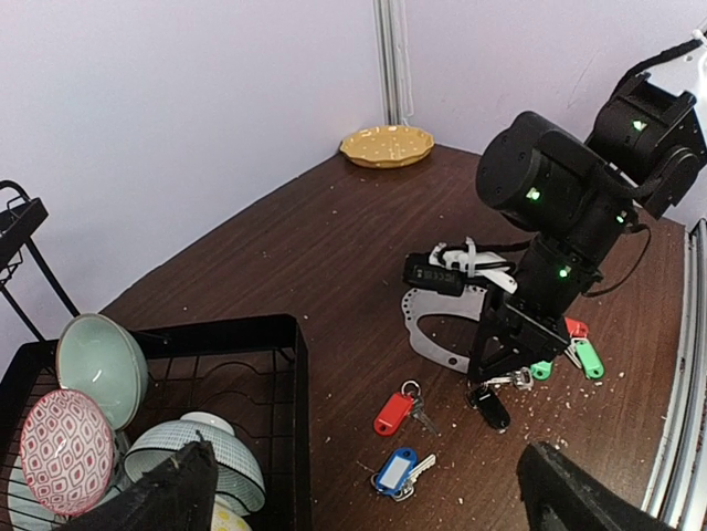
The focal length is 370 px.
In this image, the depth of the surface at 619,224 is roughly 219 millimetres.
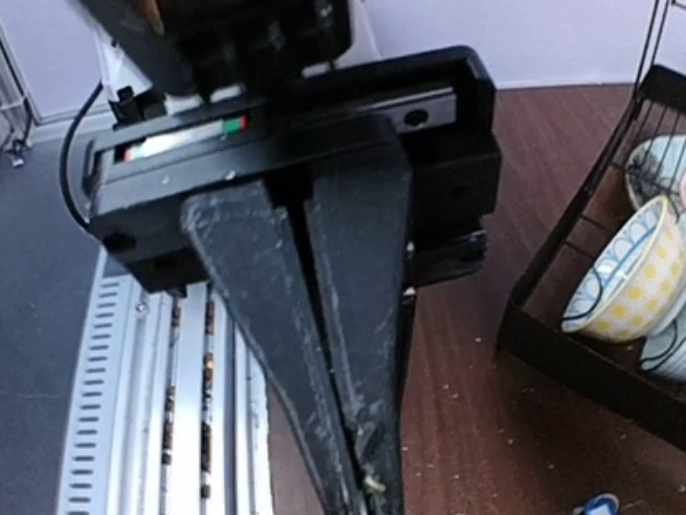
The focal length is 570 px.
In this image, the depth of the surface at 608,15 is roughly 649 millimetres.
